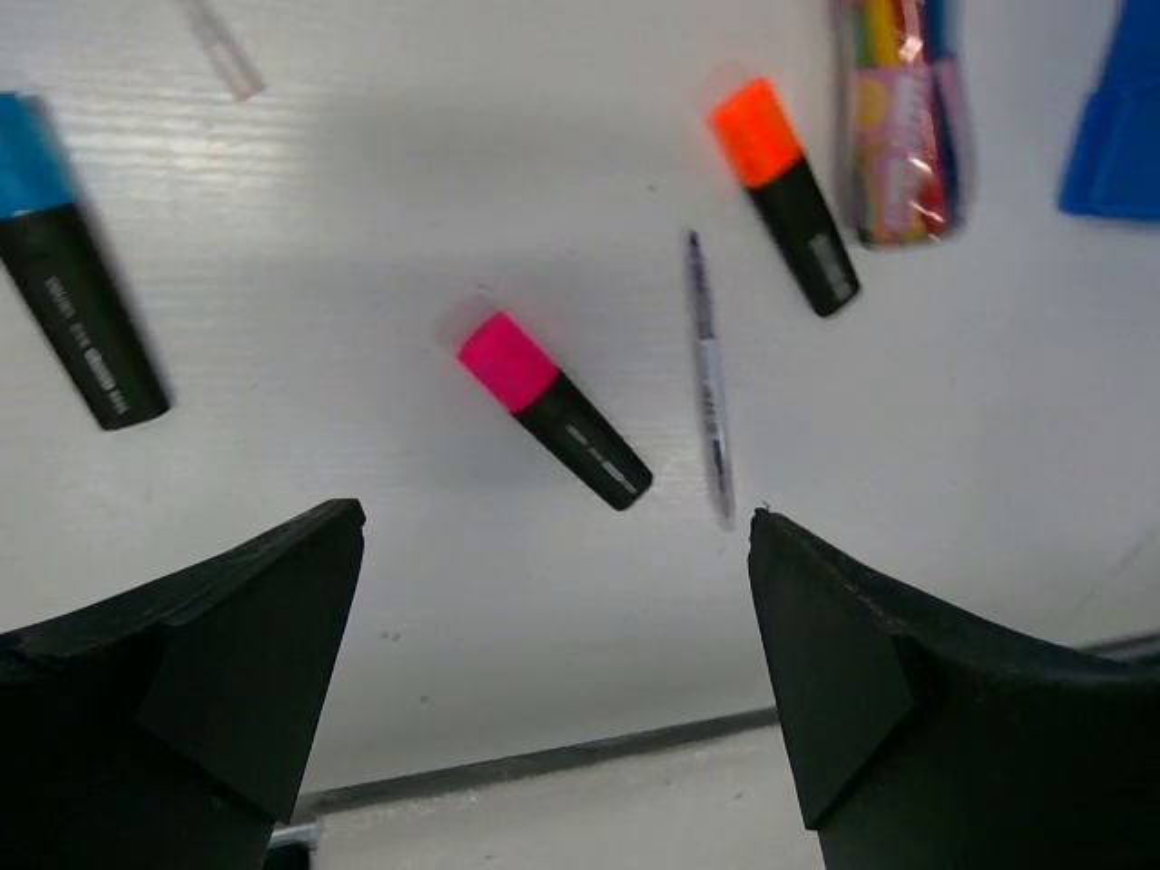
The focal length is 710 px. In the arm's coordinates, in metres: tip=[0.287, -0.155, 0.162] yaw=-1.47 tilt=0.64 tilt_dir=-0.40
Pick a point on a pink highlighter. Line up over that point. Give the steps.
Pink highlighter: at (504, 361)
Spot straight below the gripper: (438, 368)
Offset right in the image ≈ 0.024 m
Offset up in the image ≈ 0.005 m
Image right, in the arm's axes = (cos(yaw), sin(yaw)) = (cos(-1.47), sin(-1.47)) = (0.101, -0.995)
Image up, in the arm's axes = (-sin(yaw), cos(yaw)) = (0.995, 0.101)
Move = offset right × image right + offset up × image up = 0.024 × (0.101, -0.995) + 0.005 × (0.995, 0.101) = (0.007, -0.023) m
Goal = tip + move = (0.287, -0.155) + (0.007, -0.023) = (0.294, -0.178) m
Length of the move = √(0.007² + (-0.023)²) = 0.024 m
Lined up already (within 0.02 m)? 0.024 ≥ 0.02, so no
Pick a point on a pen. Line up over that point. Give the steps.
Pen: at (711, 376)
Spot straight below the gripper: (438, 368)
Offset right in the image ≈ 0.120 m
Offset up in the image ≈ -0.011 m
Image right, in the arm's axes = (cos(yaw), sin(yaw)) = (cos(-1.47), sin(-1.47)) = (0.101, -0.995)
Image up, in the arm's axes = (-sin(yaw), cos(yaw)) = (0.995, 0.101)
Move = offset right × image right + offset up × image up = 0.120 × (0.101, -0.995) + (-0.011) × (0.995, 0.101) = (0.001, -0.121) m
Goal = tip + move = (0.287, -0.155) + (0.001, -0.121) = (0.288, -0.276) m
Length of the move = √(0.001² + (-0.121)²) = 0.121 m
Lined up already (within 0.02 m)? 0.121 ≥ 0.02, so no
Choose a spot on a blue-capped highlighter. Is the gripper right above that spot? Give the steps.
Blue-capped highlighter: at (49, 254)
Spot straight below the gripper: (438, 368)
Offset right in the image ≈ -0.120 m
Offset up in the image ≈ 0.047 m
Image right, in the arm's axes = (cos(yaw), sin(yaw)) = (cos(-1.47), sin(-1.47)) = (0.101, -0.995)
Image up, in the arm's axes = (-sin(yaw), cos(yaw)) = (0.995, 0.101)
Move = offset right × image right + offset up × image up = -0.120 × (0.101, -0.995) + 0.047 × (0.995, 0.101) = (0.035, 0.124) m
Goal = tip + move = (0.287, -0.155) + (0.035, 0.124) = (0.322, -0.031) m
Length of the move = √(0.035² + 0.124²) = 0.129 m
Lined up (within 0.02 m)? 0.129 ≥ 0.02, so no
